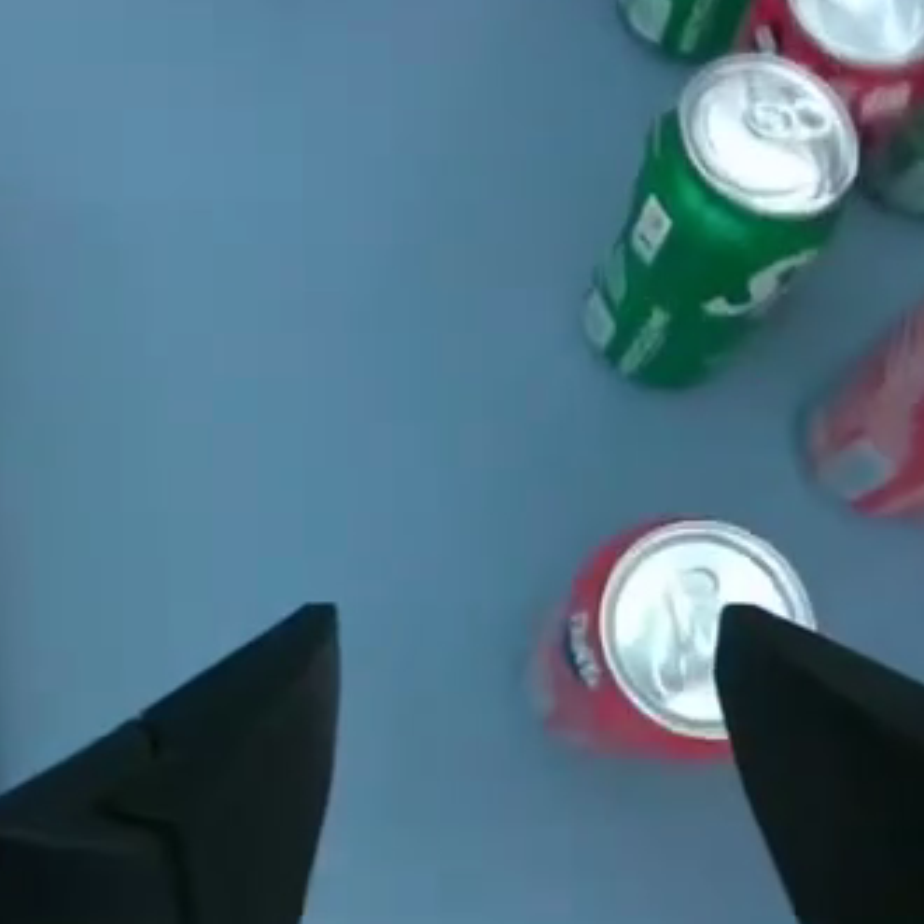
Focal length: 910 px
(1) what length is the green can at 746,183
Use meters. Answer in a sentence.
Solution: My estimate is 0.126 m.
(2) More than 0.15 m wide: is that true of the green can at 746,183? Reply YES or NO.
Solution: NO
(3) What is the distance between the red Fanta can at 858,26 and the green can at 746,183, measured point to point, in meters? Tell me briefly.
Solution: Close to 0.074 m.
